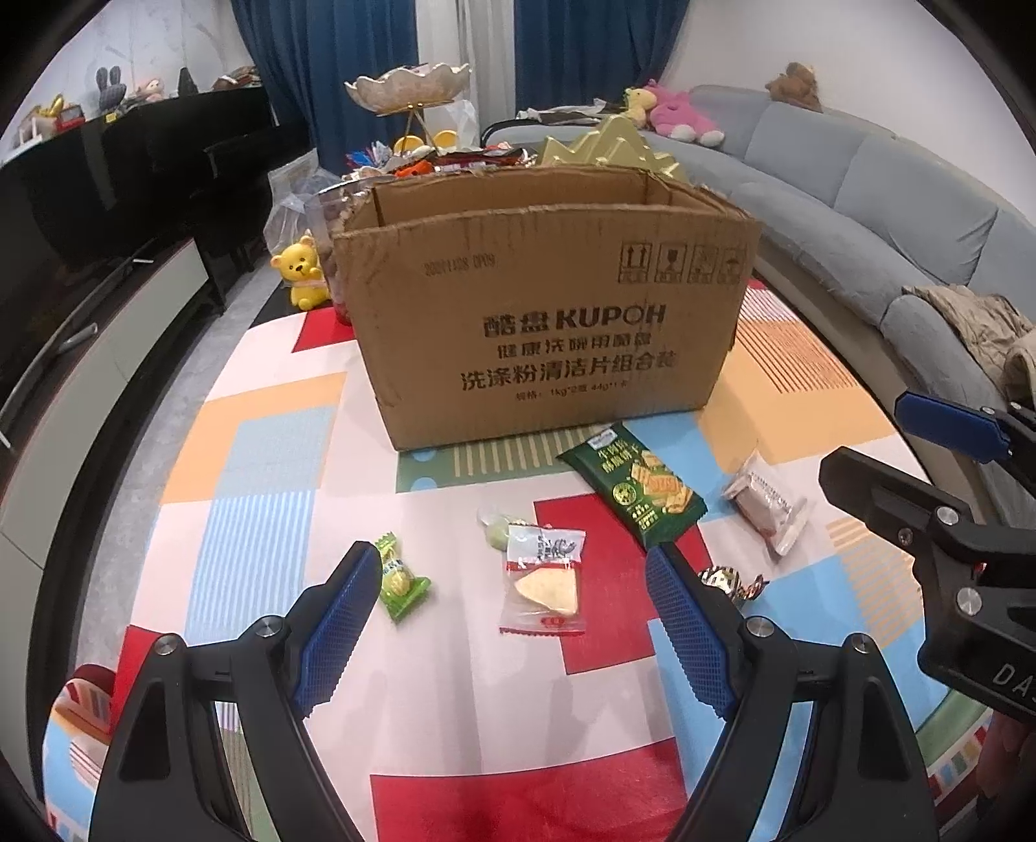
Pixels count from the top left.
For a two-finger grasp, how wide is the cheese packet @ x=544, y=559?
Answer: Measured across, the cheese packet @ x=544, y=559 comes to 0.038 m.
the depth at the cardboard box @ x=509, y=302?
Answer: The distance from the camera to the cardboard box @ x=509, y=302 is 0.191 m.
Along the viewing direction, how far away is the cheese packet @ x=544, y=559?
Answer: The scene depth at the cheese packet @ x=544, y=559 is 0.205 m.
